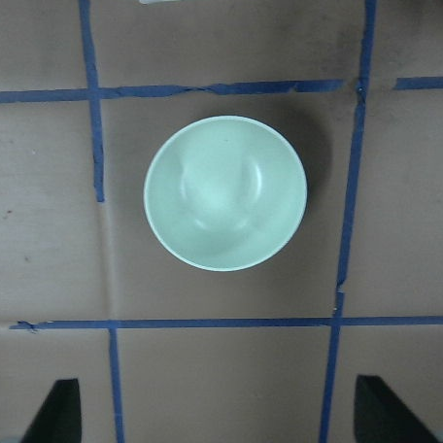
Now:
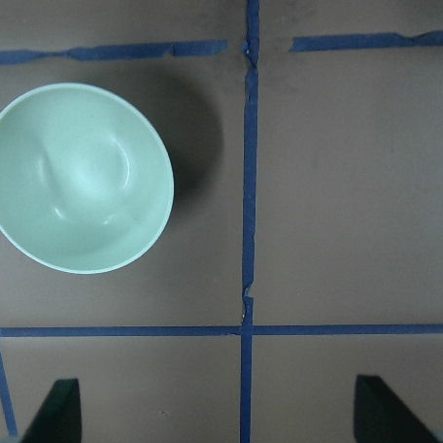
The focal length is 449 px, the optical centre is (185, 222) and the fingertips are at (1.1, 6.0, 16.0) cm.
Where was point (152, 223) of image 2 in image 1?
[278, 230]
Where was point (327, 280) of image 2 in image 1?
[409, 278]
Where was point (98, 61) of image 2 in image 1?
[234, 95]
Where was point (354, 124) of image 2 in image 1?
[441, 149]
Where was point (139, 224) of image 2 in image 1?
[264, 231]
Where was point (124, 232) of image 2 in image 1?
[251, 238]
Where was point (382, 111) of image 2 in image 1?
out of view
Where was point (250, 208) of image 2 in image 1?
[349, 216]
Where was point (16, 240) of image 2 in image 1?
[164, 241]
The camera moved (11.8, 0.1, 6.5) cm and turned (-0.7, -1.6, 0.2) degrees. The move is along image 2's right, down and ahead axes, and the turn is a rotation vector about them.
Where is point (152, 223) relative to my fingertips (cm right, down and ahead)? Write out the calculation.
Same point in image 1: (278, 230)
Lens distortion: small
With the camera's turn undone = (278, 230) rotated by (0.7, 1.6, -0.2) degrees = (291, 224)
Shift in x = 291 - 152 = 139 px
Pixels from centre = 291 - 185 = 106 px
Depth = (focal length · move right - pixels from centre · move ahead) / shift = (449 · 11.8 - 106 · 6.5) / 139 = (5298.2 - 689) / 139 = 4609.2 / 139 = 33.2 cm
Right of the camera = (x - centre x) · depth / focal length = (152 - 185) · 33.2 / 449 = -2.4 cm
Down from the camera = (y - centre y) · depth / focal length = (223 - 222) · 33.2 / 449 = 0.1 cm
From the fingertips = (right, down, depth) - fingertips = (-2.4, 0.1, 33.2) - (1.1, 6.0, 16.0) = (-3.5, -5.9, 17.2) cm
Between the fingers? no
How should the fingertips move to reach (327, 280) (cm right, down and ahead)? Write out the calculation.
Same point in image 1: (409, 278)
Lens distortion: small
With the camera's turn undone = (409, 278) rotated by (0.7, 1.6, -0.2) degrees = (425, 272)
Shift in x = 425 - 327 = 98 px
Pixels from centre = 425 - 185 = 240 px
Depth = (focal length · move right - pixels from centre · move ahead) / shift = (449 · 11.8 - 240 · 6.5) / 98 = (5298.2 - 1560) / 98 = 3738.2 / 98 = 38.1 cm
Right of the camera = (x - centre x) · depth / focal length = (327 - 185) · 38.1 / 449 = 12.0 cm
Down from the camera = (y - centre y) · depth / focal length = (280 - 222) · 38.1 / 449 = 4.9 cm
From the fingertips = (right, down, depth) - fingertips = (12.0, 4.9, 38.1) - (1.1, 6.0, 16.0) = (10.9, -1.1, 22.1) cm
Between the fingers? no
